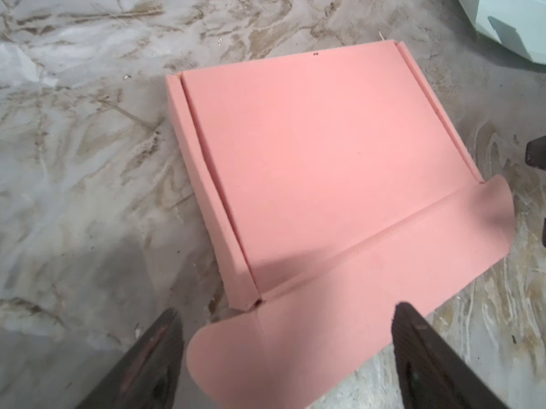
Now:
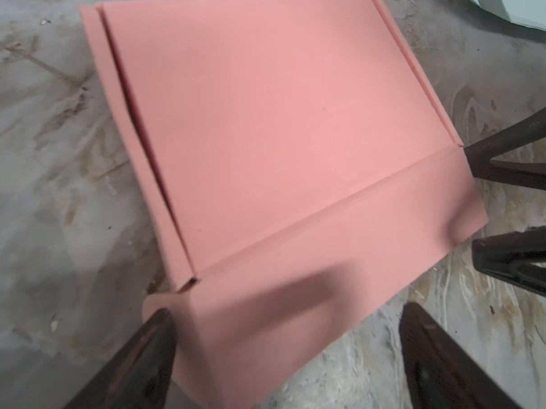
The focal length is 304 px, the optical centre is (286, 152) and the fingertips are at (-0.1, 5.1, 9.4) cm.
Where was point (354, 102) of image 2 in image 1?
[385, 148]
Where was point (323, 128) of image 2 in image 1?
[359, 172]
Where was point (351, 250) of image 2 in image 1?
[384, 281]
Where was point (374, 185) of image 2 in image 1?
[404, 223]
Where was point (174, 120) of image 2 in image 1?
[239, 168]
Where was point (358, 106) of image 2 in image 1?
[389, 151]
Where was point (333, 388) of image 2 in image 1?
[365, 403]
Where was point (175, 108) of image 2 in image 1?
[240, 158]
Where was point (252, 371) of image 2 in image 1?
[301, 381]
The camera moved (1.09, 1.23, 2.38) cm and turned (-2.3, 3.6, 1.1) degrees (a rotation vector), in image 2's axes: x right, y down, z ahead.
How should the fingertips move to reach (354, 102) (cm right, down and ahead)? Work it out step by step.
Match in image 1: (385, 148)
Lens distortion: small, but non-square pixels can throw off triangulation
Estimated depth ~ 14.5 cm
Right of the camera ~ 3.2 cm
Down from the camera ~ -2.2 cm
From the fingertips = (right, down, depth) - fingertips = (3.2, -2.2, 14.5) - (-0.1, 5.1, 9.4) = (3.3, -7.3, 5.1) cm
If I closed now, would that point be between the fingertips? no
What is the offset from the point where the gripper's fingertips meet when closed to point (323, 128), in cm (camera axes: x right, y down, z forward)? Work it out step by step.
Match in image 1: (359, 172)
Lens distortion: small, but non-square pixels can throw off triangulation
Estimated depth ~ 13.3 cm
Right of the camera = (x - centre x) * depth / focal length = (323 - 286) * 13.3 / 304 = 1.6 cm
Down from the camera = (y - centre y) * depth / focal length = (128 - 152) * 13.3 / 304 = -1.1 cm
From the fingertips = (right, down, depth) - fingertips = (1.6, -1.1, 13.3) - (-0.1, 5.1, 9.4) = (1.7, -6.2, 3.9) cm
If I closed now, would that point be between the fingertips? no
